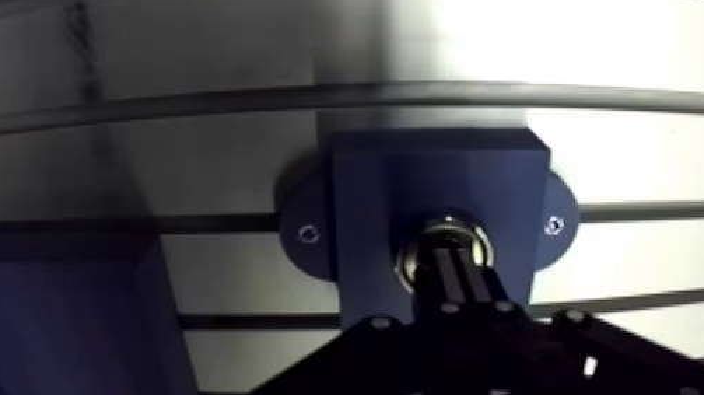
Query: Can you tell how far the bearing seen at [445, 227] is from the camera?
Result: The camera is 17.9 centimeters from the bearing seen at [445, 227].
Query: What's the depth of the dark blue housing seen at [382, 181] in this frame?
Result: It's roughly 17.8 centimeters from the lens.
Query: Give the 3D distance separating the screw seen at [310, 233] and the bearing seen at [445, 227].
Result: About 5.4 centimeters apart.
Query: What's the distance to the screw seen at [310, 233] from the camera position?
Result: I'd estimate 20.4 centimeters.
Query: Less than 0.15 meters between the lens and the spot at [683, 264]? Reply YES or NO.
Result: NO
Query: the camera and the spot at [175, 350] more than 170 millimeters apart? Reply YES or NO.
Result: YES
